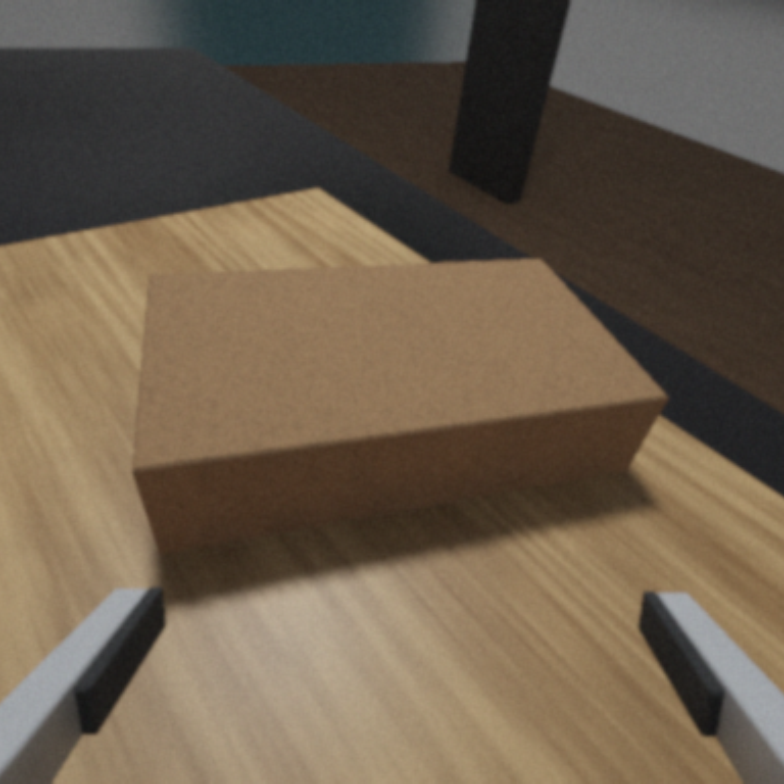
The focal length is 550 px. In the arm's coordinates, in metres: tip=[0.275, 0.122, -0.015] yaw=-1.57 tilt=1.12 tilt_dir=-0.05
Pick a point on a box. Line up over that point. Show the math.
Box: pixel (370, 395)
Spot straight below the gripper: (381, 713)
Offset right in the picture: about -0.010 m
Offset up in the picture: about 0.076 m
Picture right, in the arm's axes = (cos(yaw), sin(yaw)) = (cos(-1.57), sin(-1.57)) = (0.001, -1.000)
Picture up, in the arm's axes = (-sin(yaw), cos(yaw)) = (1.000, 0.001)
Move = offset right * picture right + offset up * picture up = -0.010 * (0.001, -1.000) + 0.076 * (1.000, 0.001) = (0.076, 0.010) m
Target = tip + move = (0.275, 0.122) + (0.076, 0.010) = (0.351, 0.132) m
Distance to move = sqrt(0.076^2 + 0.010^2) = 0.077 m
Lined up already (within 0.02 m)? 0.077 >= 0.02, so no
